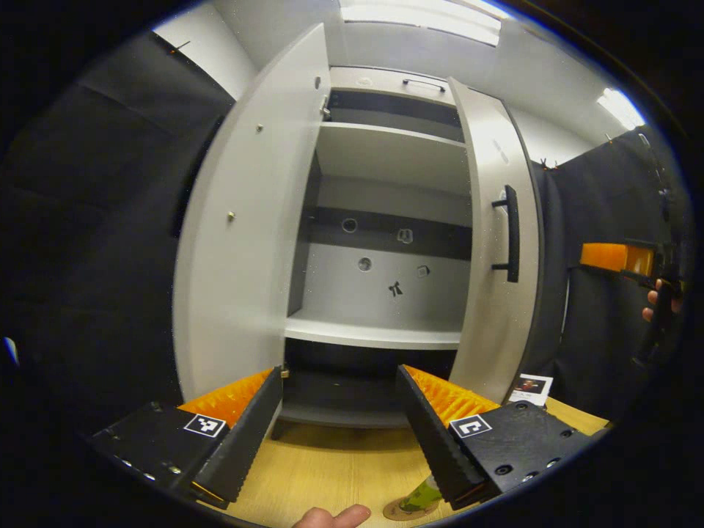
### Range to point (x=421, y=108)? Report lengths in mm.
~442 mm

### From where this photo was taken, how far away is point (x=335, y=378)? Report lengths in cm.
~55.3 cm

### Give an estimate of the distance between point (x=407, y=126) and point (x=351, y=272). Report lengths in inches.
~19.2 in

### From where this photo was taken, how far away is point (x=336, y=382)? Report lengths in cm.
~52.5 cm

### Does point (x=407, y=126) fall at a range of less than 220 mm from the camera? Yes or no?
no

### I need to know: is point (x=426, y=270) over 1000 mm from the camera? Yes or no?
no

